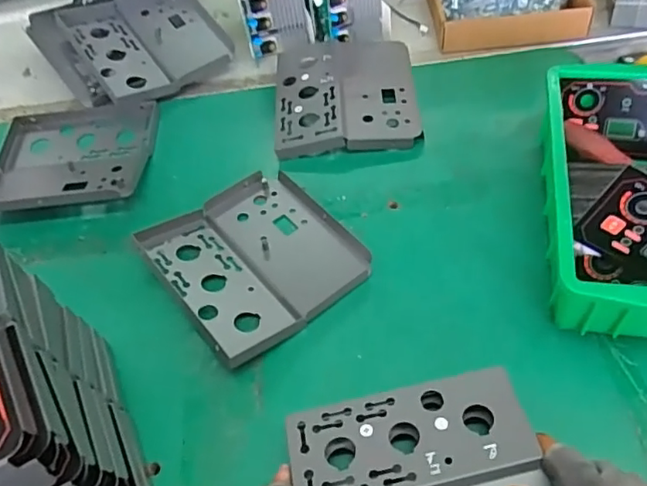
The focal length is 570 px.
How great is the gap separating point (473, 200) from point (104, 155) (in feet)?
1.238

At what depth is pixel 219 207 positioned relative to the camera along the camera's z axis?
1.768ft

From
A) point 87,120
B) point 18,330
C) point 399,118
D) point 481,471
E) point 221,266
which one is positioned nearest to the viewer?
point 18,330

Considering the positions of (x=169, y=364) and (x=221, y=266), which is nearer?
(x=169, y=364)

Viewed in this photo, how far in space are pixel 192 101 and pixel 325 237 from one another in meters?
0.242

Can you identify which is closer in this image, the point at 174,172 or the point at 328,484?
the point at 328,484

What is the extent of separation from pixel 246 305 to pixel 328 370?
0.291 feet

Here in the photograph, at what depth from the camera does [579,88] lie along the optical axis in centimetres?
50.8

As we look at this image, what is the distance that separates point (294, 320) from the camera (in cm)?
45.7

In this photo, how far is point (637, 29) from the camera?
0.648 metres

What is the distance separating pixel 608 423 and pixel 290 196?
0.328 metres

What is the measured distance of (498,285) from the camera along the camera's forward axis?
46.3 cm

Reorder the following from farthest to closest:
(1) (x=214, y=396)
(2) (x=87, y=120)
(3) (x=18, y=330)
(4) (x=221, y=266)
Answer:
(2) (x=87, y=120) > (4) (x=221, y=266) > (1) (x=214, y=396) > (3) (x=18, y=330)

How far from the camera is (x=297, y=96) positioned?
0.595m

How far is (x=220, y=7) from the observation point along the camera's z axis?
76.6cm

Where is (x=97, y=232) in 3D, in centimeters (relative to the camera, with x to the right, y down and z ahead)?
(-21.2, -1.0, 54.6)

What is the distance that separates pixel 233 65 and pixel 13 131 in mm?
247

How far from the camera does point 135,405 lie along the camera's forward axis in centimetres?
43.4

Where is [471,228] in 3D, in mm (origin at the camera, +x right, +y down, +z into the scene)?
(131, -13, 498)

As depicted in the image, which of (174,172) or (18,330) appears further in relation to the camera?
(174,172)

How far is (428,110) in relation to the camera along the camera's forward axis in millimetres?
617

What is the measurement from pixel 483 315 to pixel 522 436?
0.117 meters

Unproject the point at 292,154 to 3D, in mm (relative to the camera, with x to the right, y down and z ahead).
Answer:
(-30, -88, 570)
